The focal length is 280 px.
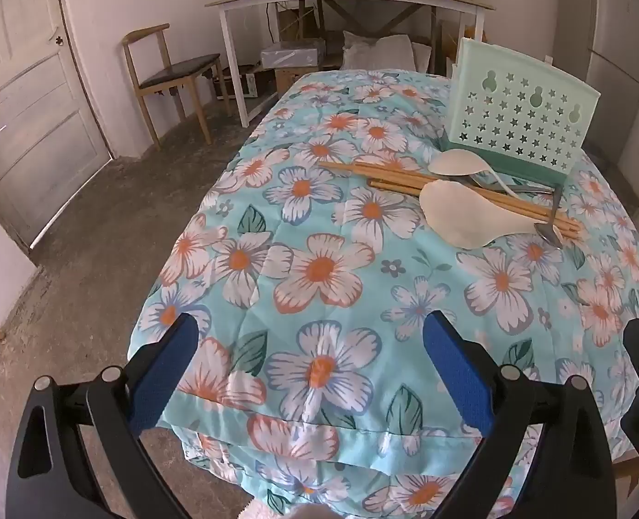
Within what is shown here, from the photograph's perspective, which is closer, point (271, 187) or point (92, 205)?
point (271, 187)

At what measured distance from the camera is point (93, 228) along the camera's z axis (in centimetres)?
97.8

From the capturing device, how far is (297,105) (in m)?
0.375

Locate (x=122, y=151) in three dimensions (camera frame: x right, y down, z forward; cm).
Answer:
(-118.6, -62.5, 130.1)

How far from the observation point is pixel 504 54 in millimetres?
172

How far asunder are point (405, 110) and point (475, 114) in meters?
0.118

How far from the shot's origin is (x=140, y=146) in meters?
1.306

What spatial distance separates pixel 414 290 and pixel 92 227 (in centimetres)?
137.8

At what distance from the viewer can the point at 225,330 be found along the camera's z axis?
0.561ft

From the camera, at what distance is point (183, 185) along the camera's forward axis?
1.092m

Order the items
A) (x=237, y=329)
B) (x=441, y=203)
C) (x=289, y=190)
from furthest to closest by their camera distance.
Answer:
(x=289, y=190) > (x=441, y=203) > (x=237, y=329)

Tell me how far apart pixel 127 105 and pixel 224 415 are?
1679 millimetres

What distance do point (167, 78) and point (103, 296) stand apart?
1.029m

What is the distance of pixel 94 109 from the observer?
1028 millimetres

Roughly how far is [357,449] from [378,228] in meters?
0.159

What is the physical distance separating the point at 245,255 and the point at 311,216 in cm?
6.1

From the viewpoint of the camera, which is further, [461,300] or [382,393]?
[461,300]

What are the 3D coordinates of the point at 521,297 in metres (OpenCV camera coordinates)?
(0.151, 0.031, 0.171)

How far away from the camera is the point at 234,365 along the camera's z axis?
15.9 centimetres

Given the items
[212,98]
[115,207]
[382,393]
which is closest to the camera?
[382,393]

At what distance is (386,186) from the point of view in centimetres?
24.4

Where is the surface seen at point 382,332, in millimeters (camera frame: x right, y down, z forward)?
(39, 45, 167)

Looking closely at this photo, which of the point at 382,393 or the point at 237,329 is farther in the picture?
the point at 237,329
